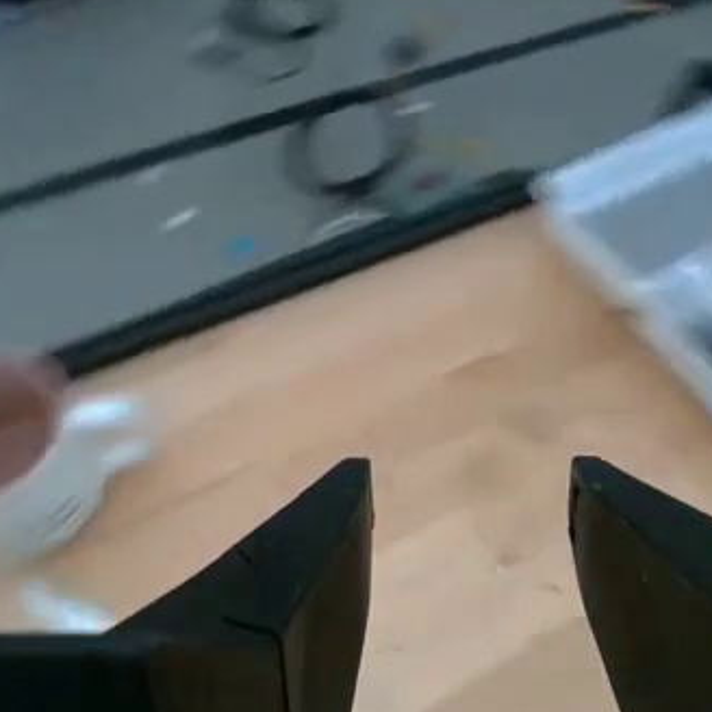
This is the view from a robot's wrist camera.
Relative to the gripper, how far over to the left or right is the white mug at 3,443? Tell me briefly. Answer: 26.5 centimetres to the left.
How far ahead of your fingertips is the white mug at 3,443, counting only the way the gripper faces? Tell me briefly. Answer: 30.9 centimetres or so.
